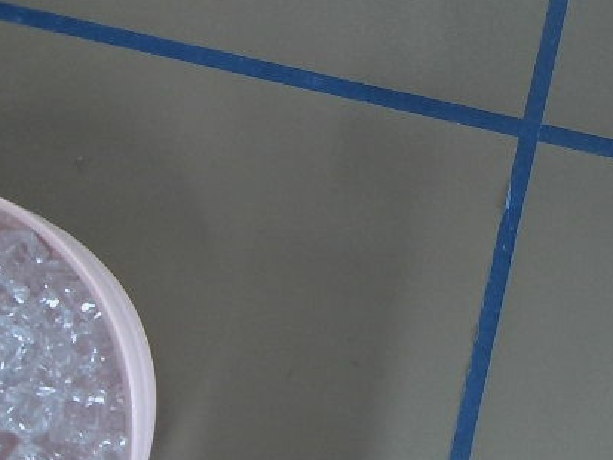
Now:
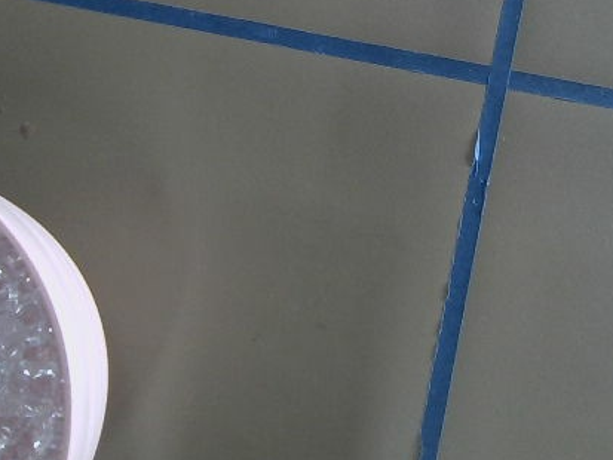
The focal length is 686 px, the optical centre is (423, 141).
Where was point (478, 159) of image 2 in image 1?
[509, 207]
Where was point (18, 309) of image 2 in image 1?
[73, 338]
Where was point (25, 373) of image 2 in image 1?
[76, 400]
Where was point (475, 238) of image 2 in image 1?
[504, 282]
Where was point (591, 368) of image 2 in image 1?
[612, 412]
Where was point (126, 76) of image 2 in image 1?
[177, 116]
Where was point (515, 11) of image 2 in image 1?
[547, 67]
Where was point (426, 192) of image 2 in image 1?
[458, 236]
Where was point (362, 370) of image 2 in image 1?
[393, 406]
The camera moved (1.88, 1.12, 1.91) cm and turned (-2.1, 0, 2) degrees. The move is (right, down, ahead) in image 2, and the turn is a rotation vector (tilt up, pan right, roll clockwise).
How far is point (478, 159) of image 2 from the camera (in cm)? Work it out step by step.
Match in image 1: (509, 207)
Lens distortion: small
Without the rotation = (509, 207) rotated by (2.1, 0, -2) degrees = (511, 179)
Shift in x = 511 - 478 = 33 px
Pixels from centre = 511 - 423 = 88 px
Depth = (focal length * move right - pixels from centre * move ahead) / shift = (686 * 1.88 - 88 * 1.91) / 33 = (1289.68 - 168.08) / 33 = 1121.6 / 33 = 34.0 cm
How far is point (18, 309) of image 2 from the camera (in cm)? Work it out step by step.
Match in image 1: (73, 338)
Lens distortion: small
Without the rotation = (73, 338) rotated by (2.1, 0, -2) degrees = (83, 323)
Shift in x = 83 - 18 = 65 px
Pixels from centre = 83 - 423 = -340 px
Depth = (focal length * move right - pixels from centre * move ahead) / shift = (686 * 1.88 - (-340) * 1.91) / 65 = (1289.68 - (-649.4)) / 65 = 1939.08 / 65 = 29.8 cm
